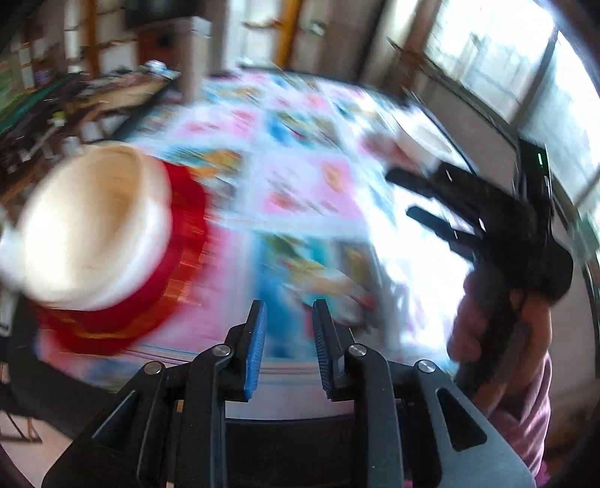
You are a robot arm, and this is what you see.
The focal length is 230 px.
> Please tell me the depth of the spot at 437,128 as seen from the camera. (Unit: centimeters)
The spot at 437,128 sits about 56.6 centimeters away.
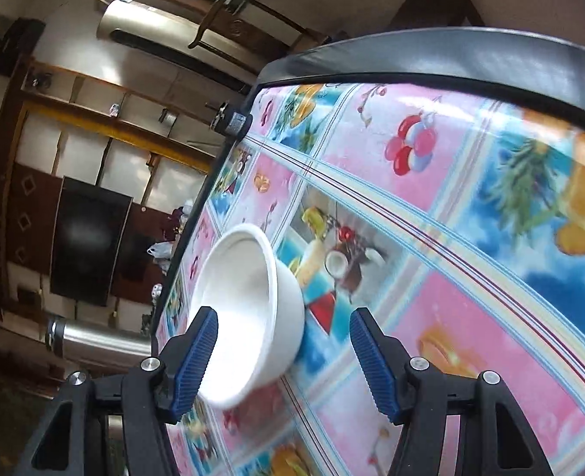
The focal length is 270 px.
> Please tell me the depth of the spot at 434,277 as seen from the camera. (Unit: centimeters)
The spot at 434,277 sits about 12.5 centimeters away.
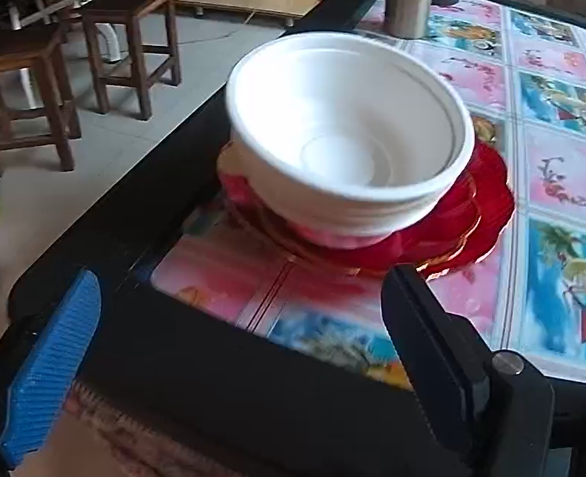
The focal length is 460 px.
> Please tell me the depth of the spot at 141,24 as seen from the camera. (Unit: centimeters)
The spot at 141,24 sits about 226.9 centimeters away.
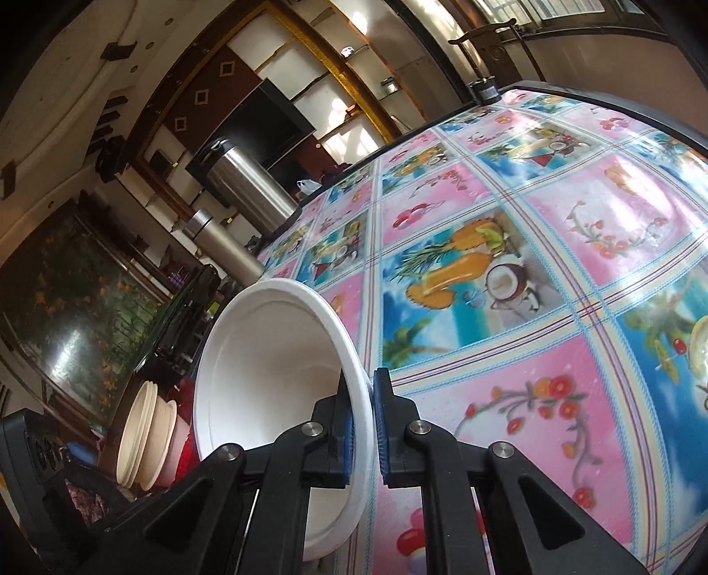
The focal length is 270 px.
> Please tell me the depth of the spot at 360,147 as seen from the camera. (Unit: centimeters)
The spot at 360,147 sits about 217.5 centimeters away.
